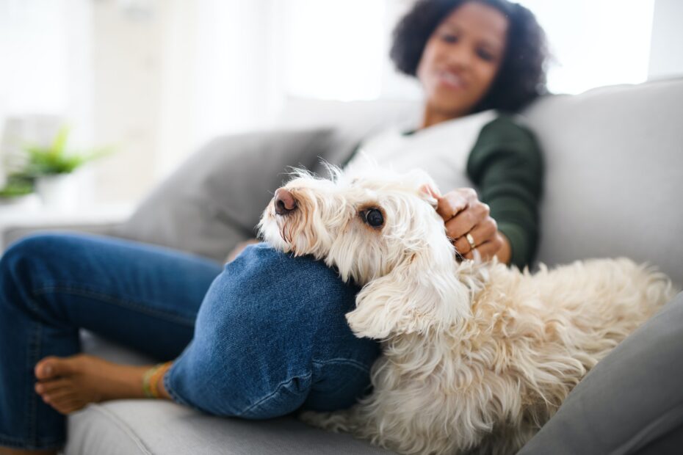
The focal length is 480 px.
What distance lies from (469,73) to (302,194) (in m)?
0.87

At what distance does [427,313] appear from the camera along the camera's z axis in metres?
0.72

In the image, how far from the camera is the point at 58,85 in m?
3.81

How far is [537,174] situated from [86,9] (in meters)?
3.78

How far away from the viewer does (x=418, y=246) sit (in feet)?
2.50

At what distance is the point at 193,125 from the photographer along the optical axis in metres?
3.52

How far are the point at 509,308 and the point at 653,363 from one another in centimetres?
25

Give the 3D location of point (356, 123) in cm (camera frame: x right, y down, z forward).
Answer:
(5, -38, 176)

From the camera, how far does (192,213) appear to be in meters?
1.59

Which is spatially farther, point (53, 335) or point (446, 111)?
point (446, 111)

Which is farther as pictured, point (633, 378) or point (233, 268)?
point (233, 268)

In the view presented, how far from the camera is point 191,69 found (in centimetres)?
347

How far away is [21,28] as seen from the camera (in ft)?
11.6

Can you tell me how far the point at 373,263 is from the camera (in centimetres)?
82

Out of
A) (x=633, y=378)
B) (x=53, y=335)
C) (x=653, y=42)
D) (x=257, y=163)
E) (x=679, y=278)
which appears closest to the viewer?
(x=633, y=378)

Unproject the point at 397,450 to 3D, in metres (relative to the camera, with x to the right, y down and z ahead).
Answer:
(0.09, 0.37, 0.80)

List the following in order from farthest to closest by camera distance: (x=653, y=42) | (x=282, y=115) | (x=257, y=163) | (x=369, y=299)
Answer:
(x=282, y=115) → (x=257, y=163) → (x=653, y=42) → (x=369, y=299)

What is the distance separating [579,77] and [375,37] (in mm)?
1448

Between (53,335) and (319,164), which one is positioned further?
(319,164)

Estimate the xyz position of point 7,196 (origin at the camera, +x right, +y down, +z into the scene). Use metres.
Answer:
(-1.57, -0.15, 2.26)

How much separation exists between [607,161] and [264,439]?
35.6 inches

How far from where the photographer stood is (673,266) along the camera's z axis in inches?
36.2

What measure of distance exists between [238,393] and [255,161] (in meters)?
1.01
